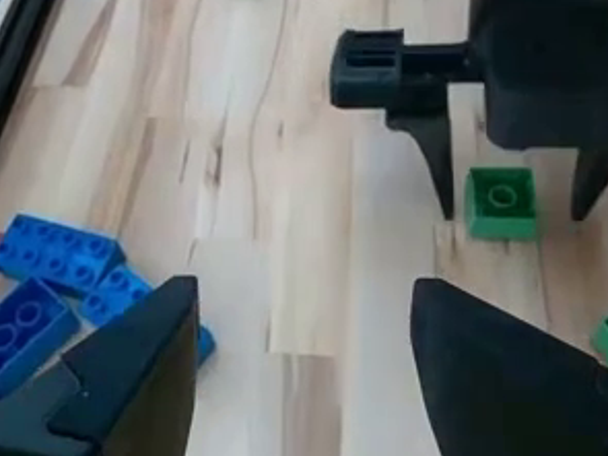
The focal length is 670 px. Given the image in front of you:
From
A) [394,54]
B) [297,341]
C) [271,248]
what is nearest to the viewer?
[394,54]

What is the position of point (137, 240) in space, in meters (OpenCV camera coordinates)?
(-0.095, 0.007, 0.372)

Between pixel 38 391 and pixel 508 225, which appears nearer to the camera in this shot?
pixel 38 391

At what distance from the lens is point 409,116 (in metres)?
0.308

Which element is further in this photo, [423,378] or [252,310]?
[252,310]

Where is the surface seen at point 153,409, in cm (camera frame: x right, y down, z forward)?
(-1.7, 2.0, 7.3)

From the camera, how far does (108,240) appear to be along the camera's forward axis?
35.0 cm

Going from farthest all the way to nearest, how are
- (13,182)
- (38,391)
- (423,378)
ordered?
(13,182) → (423,378) → (38,391)

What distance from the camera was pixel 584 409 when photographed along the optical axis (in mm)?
66

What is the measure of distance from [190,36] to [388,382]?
0.878 feet

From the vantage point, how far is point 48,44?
454mm

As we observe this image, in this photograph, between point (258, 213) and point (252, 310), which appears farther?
point (258, 213)

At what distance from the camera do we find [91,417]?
6.0cm

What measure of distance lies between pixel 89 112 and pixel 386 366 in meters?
0.244

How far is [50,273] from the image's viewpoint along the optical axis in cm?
34.0

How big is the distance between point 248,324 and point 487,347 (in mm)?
271

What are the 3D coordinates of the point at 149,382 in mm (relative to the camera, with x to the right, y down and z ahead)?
(-16, 16, 70)

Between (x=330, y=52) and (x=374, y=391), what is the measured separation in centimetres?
22.2

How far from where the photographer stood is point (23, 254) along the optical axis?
0.344 meters

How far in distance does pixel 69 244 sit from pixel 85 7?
215 mm

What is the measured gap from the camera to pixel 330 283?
0.354 m

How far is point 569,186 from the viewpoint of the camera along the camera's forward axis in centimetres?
37.7

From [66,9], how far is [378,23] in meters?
0.227
